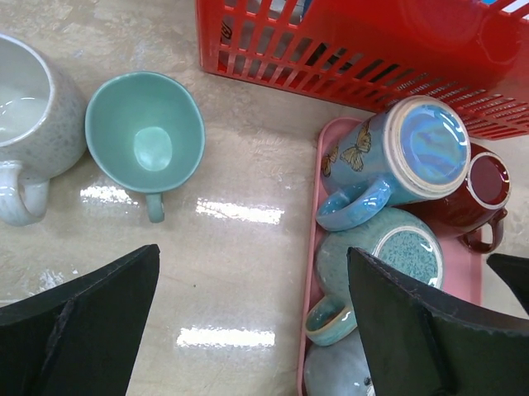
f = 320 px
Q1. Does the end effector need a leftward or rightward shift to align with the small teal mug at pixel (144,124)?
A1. left

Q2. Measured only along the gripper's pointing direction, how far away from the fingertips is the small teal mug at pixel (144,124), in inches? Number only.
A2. 6.5

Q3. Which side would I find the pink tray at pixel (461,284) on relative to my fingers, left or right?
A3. right

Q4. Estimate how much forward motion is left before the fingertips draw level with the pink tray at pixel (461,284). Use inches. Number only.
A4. 3.7

